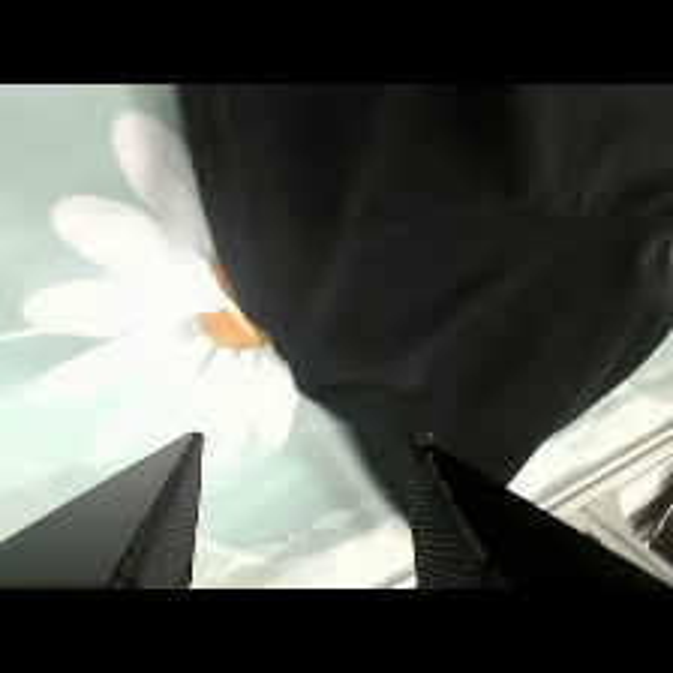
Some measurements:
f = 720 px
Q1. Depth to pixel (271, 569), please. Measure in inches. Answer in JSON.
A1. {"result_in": 11.2}

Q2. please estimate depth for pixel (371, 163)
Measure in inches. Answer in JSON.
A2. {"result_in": 7.7}

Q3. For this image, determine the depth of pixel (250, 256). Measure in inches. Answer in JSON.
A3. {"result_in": 7.3}

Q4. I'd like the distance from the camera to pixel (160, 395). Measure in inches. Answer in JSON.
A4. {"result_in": 7.7}

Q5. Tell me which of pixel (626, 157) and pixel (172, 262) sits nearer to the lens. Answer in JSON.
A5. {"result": "pixel (172, 262)"}

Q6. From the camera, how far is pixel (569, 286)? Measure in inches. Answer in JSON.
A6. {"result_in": 12.2}

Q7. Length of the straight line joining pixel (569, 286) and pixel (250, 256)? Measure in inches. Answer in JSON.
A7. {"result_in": 7.0}

